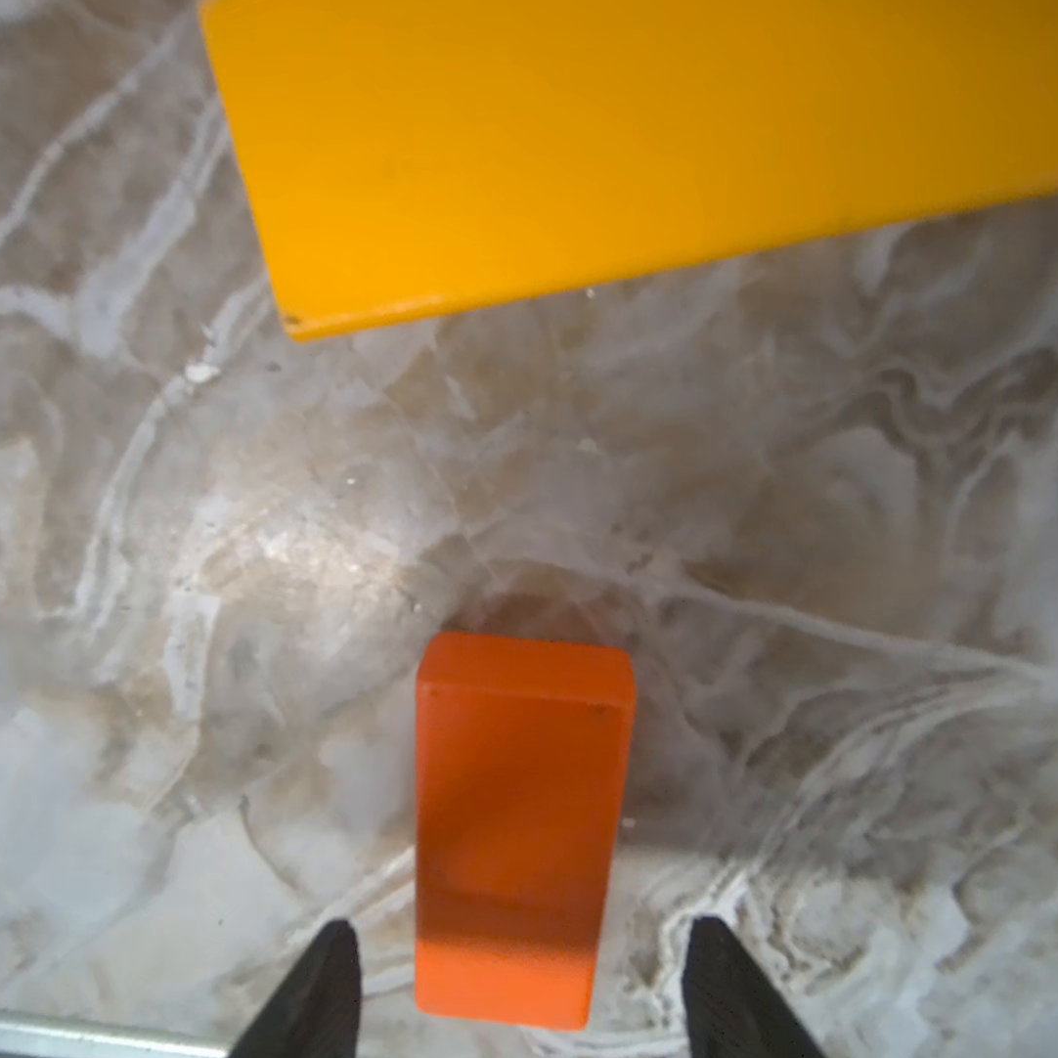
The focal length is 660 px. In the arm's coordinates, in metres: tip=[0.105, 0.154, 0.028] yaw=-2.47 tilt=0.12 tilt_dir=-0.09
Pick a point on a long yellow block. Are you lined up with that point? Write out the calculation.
Long yellow block: at (697, 151)
Where the gripper would land: (532, 924)
Error right in the picture ~ 0.015 m
Error up in the picture ~ 0.095 m
Picture right, in the arm's axes = (cos(yaw), sin(yaw)) = (cos(-2.47), sin(-2.47)) = (-0.783, -0.622)
Picture up, in the arm's axes = (-sin(yaw), cos(yaw)) = (0.622, -0.783)
Move = error right * picture right + error up * picture up = 0.015 * (-0.783, -0.622) + 0.095 * (0.622, -0.783) = (0.047, -0.084) m
Goal = tip + move = (0.105, 0.154) + (0.047, -0.084) = (0.152, 0.070) m
Distance to move = sqrt(0.047**2 + (-0.084)**2) = 0.096 m
Lined up (within 0.02 m)? 0.096 >= 0.02, so no
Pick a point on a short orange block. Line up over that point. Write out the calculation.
Short orange block: at (520, 819)
Where the gripper would land: (532, 924)
Error right in the picture ~ -0.001 m
Error up in the picture ~ 0.019 m
Picture right, in the arm's axes = (cos(yaw), sin(yaw)) = (cos(-2.47), sin(-2.47)) = (-0.783, -0.622)
Picture up, in the arm's axes = (-sin(yaw), cos(yaw)) = (0.622, -0.783)
Move = error right * picture right + error up * picture up = -0.001 * (-0.783, -0.622) + 0.019 * (0.622, -0.783) = (0.013, -0.014) m
Goal = tip + move = (0.105, 0.154) + (0.013, -0.014) = (0.118, 0.140) m
Distance to move = sqrt(0.013**2 + (-0.014)**2) = 0.019 m
Lined up already (within 0.02 m)? 0.019 < 0.02, so yes
